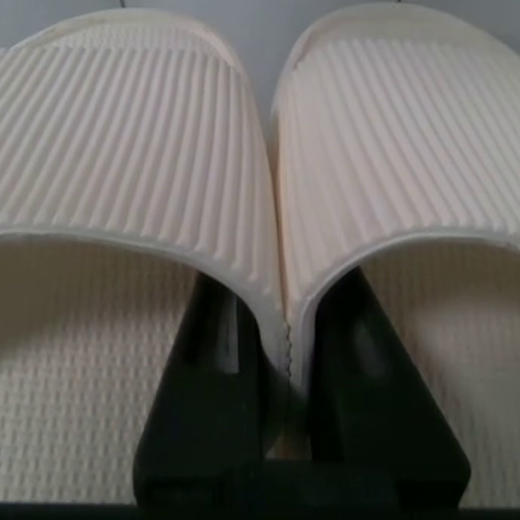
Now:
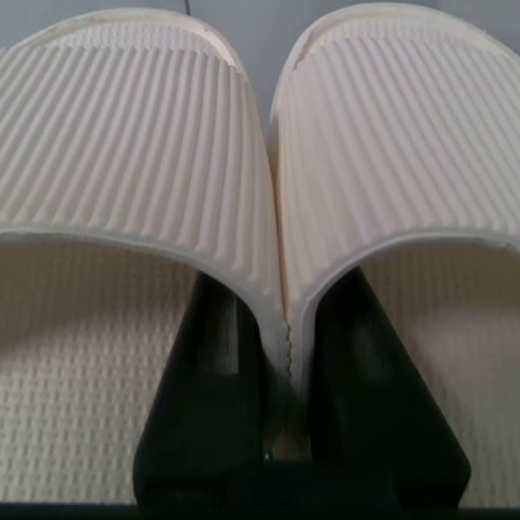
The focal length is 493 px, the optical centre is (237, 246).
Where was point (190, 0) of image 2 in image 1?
hidden
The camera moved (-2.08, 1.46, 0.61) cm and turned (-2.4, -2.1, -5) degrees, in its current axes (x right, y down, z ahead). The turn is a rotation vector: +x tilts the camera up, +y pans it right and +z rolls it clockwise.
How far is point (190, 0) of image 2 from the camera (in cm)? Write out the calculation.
In image 1: hidden, so can't triangulate
Depth by eye ≈ 52.0 cm
